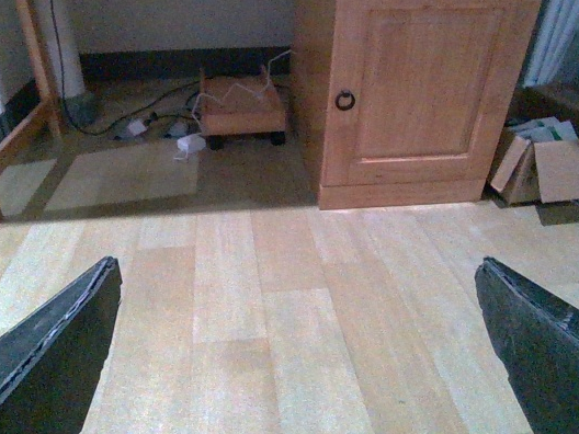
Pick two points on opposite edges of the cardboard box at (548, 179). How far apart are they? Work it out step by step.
Physical size ≈ 13.5 cm
Edge pixels: (548, 141), (548, 202)
Size in pixels = 202 - 141 = 61 px
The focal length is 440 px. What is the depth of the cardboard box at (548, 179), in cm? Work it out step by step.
Depth = focal length · physical size / size in pixels = 440 · 13.5 / 61 = 97.4 cm
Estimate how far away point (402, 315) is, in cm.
77.6
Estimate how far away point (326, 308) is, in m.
0.796
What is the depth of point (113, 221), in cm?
102.9
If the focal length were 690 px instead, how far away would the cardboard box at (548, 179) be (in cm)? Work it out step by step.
Depth = focal length · physical size / size in pixels = 690 · 13.5 / 61 = 152.7 cm
